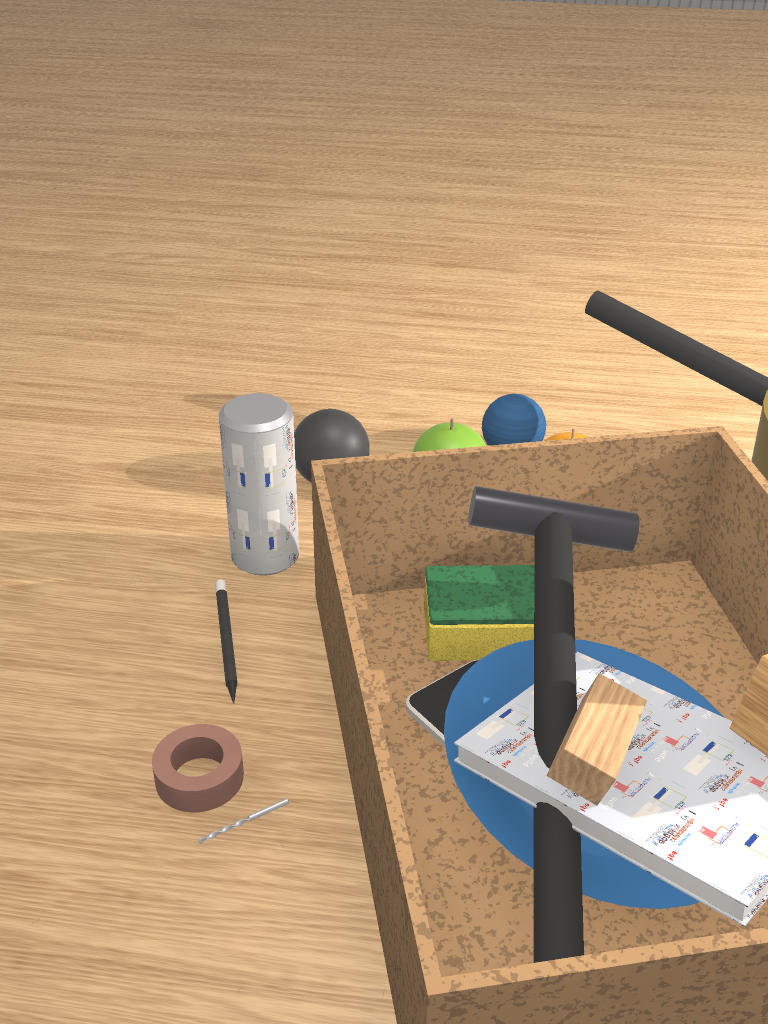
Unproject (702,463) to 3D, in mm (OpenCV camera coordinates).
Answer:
(233, -36, 814)

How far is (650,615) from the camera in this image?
81.3 cm

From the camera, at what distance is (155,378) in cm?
110.9

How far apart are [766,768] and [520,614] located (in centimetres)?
20.2

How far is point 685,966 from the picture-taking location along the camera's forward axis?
46.2 cm

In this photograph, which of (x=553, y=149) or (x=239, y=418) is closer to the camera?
(x=239, y=418)

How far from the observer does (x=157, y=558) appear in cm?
86.9

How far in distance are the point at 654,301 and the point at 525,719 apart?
759 millimetres

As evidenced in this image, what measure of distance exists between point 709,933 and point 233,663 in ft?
1.133

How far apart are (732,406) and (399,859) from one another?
28.07 inches

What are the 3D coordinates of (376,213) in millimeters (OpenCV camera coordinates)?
(-10, -401, 1493)

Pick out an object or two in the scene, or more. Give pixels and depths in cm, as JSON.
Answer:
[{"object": "sponge", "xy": [477, 609], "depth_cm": 75.5}]

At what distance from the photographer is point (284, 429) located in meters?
0.785

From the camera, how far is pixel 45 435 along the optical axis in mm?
1018

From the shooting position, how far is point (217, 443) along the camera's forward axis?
1009 mm

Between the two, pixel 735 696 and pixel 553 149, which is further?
pixel 553 149

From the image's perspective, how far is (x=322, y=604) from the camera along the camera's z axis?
2.548 ft

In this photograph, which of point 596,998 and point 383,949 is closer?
point 596,998
